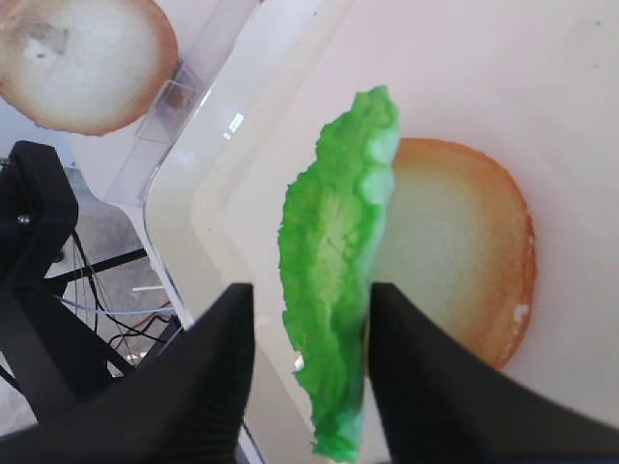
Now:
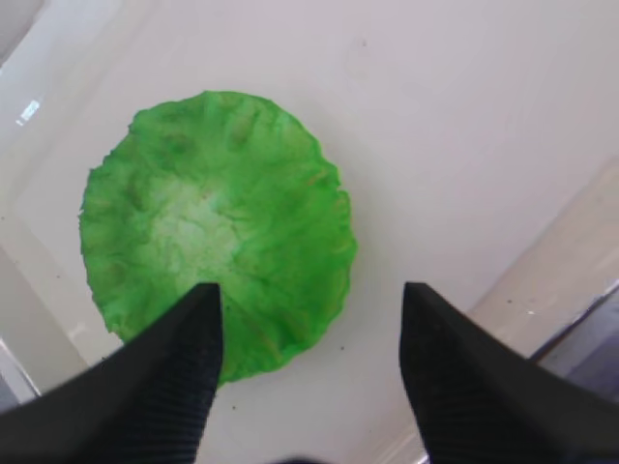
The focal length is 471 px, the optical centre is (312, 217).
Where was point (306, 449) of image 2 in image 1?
out of view
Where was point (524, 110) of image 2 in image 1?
out of view
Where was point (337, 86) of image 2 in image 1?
[553, 85]
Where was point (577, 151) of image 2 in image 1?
out of view
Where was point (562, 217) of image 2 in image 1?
out of view
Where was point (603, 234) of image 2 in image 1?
out of view
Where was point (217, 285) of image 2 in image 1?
on the gripper
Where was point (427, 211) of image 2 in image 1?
out of view
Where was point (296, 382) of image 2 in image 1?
hidden
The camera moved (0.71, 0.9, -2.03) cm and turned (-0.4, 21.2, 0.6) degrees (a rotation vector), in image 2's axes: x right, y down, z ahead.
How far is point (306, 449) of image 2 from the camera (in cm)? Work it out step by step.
In image 1: out of view, so can't triangulate
Depth: about 20.3 cm
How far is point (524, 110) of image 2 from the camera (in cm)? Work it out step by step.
In image 1: out of view, so can't triangulate
Depth: about 18.1 cm
